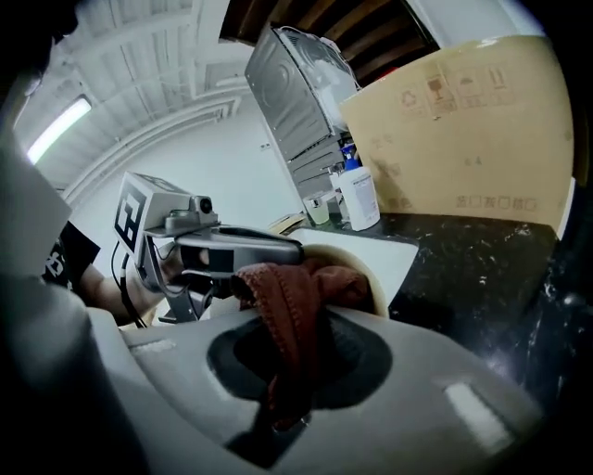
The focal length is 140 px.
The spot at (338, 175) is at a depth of 13.9 inches.
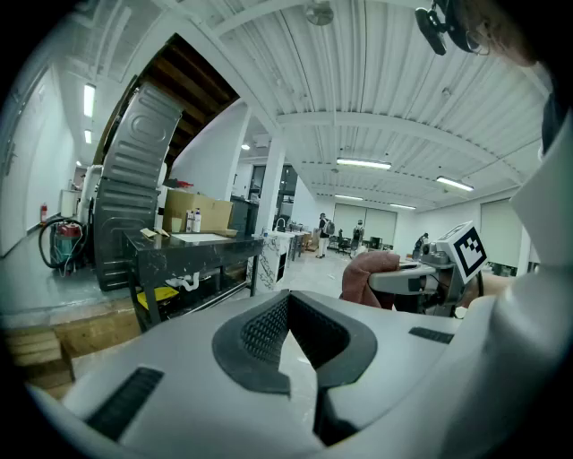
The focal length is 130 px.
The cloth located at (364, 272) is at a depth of 7.8 inches.
